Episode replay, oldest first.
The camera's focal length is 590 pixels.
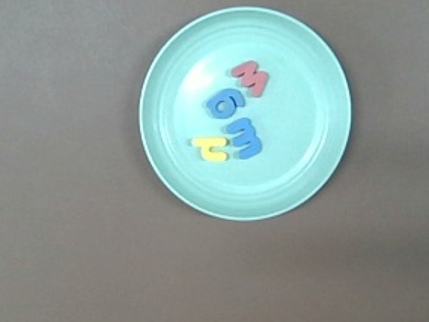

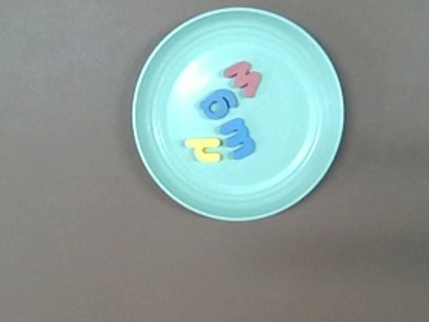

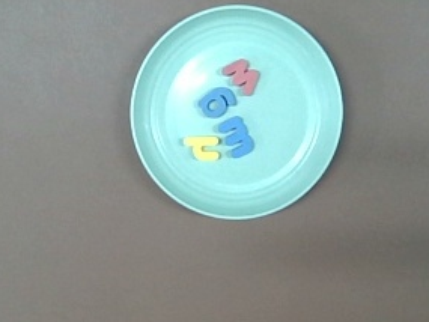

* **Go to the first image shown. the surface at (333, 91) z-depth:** 56 centimetres
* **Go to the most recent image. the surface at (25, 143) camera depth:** 59 centimetres
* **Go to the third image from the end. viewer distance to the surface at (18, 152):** 60 centimetres
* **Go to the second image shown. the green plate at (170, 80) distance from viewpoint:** 57 centimetres
